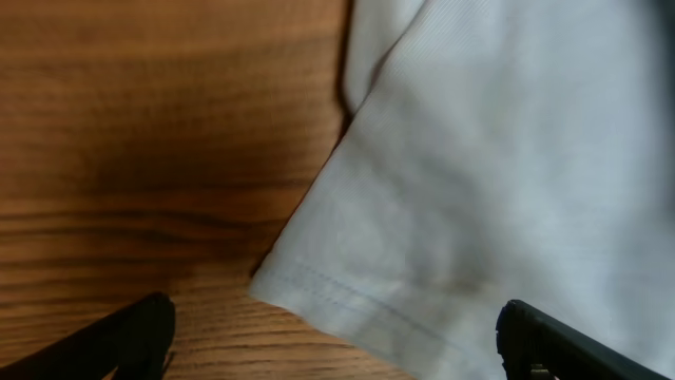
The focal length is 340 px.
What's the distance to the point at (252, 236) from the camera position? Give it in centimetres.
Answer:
It's about 11.4 cm away.
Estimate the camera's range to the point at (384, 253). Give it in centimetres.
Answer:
12.1 cm from the camera.
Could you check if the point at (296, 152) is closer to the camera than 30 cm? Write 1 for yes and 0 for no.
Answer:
1
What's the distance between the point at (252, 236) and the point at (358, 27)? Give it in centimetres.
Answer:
Roughly 7.6 cm.
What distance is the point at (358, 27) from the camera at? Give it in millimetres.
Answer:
110 mm.
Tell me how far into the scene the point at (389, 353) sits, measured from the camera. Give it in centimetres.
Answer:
I'd say 12.5 cm.
